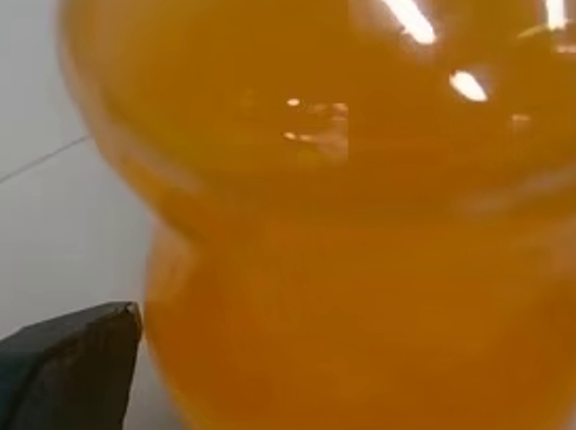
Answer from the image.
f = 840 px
Query: The point at (15, 205): how much farther than the point at (117, 348) in centimeters? A rough figure will do. Use a full sentence.
Result: The camera's distance to the point at (15, 205) is greater than its distance to the point at (117, 348) by 13cm.
Query: Next, the distance between the point at (15, 205) and the point at (117, 348). Give it in centimeters. A rough figure will do. Use a full sentence.
Result: The actual distance between the point at (15, 205) and the point at (117, 348) is close to 14cm.
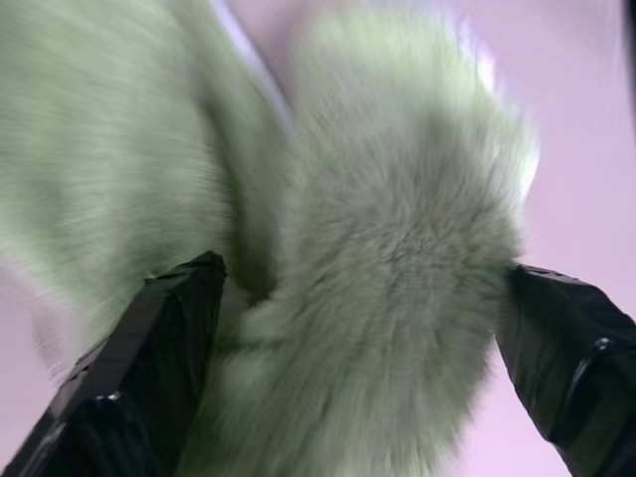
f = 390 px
Query: Next, the distance between the point at (432, 399) and the point at (154, 239). Give it in centimeters. A rough figure will do. Use a full sentence.
Result: The actual distance between the point at (432, 399) and the point at (154, 239) is close to 7cm.
